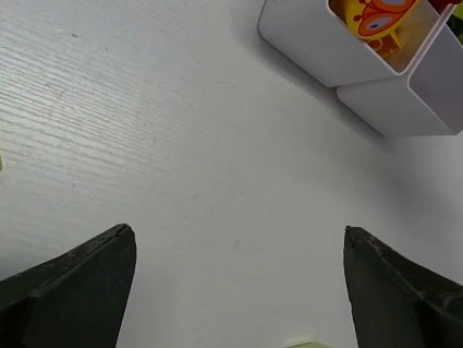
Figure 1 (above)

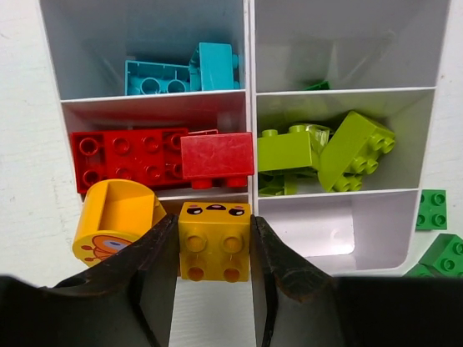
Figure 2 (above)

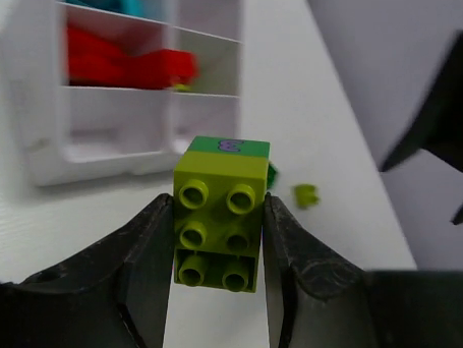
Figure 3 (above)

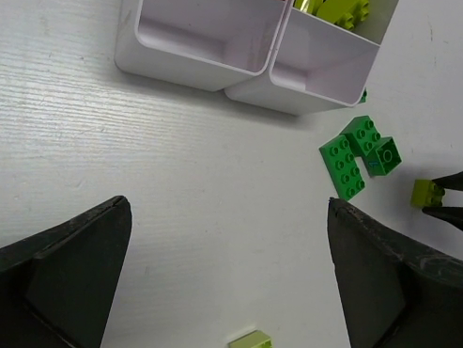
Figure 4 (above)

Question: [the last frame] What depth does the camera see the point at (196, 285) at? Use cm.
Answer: 31.5

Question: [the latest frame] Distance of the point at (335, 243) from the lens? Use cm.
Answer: 13.4

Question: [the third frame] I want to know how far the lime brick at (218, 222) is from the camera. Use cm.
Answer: 13.9

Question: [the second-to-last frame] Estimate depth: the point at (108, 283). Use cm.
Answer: 7.1

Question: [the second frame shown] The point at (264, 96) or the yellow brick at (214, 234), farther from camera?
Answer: point at (264, 96)

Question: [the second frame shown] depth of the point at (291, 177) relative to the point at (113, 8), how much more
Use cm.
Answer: 6.2

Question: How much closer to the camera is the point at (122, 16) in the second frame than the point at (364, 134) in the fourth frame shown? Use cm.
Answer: 20.6

